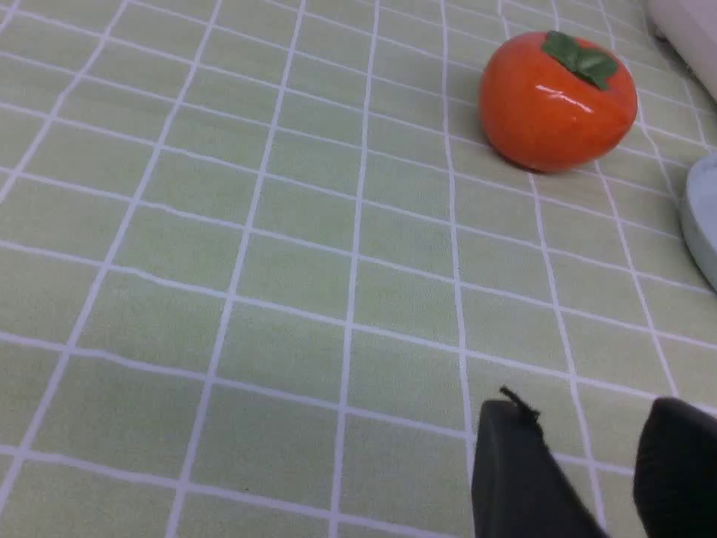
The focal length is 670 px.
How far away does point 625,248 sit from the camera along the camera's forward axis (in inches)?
13.92

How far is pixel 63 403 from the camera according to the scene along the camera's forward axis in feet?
0.651

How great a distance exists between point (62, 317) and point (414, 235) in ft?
0.509

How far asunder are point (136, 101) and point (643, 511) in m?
0.277

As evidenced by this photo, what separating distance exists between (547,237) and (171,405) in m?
0.209

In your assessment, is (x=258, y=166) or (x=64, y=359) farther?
(x=258, y=166)

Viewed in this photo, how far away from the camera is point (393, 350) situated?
0.839ft

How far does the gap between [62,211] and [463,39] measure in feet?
1.040

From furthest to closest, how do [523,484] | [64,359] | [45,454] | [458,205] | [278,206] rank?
[458,205]
[278,206]
[64,359]
[45,454]
[523,484]

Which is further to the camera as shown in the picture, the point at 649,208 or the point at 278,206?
the point at 649,208

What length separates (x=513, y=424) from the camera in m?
0.104

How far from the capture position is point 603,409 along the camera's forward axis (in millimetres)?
269

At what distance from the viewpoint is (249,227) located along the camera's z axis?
0.278m

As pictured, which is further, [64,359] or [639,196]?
[639,196]

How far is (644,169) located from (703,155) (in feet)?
0.230

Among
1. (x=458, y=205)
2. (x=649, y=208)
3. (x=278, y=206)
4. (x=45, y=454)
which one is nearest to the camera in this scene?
(x=45, y=454)

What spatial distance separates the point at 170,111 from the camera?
315mm

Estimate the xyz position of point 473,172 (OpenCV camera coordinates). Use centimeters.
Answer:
(6.0, -5.1, 35.9)

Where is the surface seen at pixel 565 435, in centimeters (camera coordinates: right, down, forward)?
(7.6, 6.2, 25.4)

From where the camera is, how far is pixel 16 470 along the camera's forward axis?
0.180 metres

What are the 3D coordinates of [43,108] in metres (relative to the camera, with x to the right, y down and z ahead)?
(-0.137, -0.070, 0.289)

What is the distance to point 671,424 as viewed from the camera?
10.7 centimetres

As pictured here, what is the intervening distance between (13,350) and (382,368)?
12.4cm
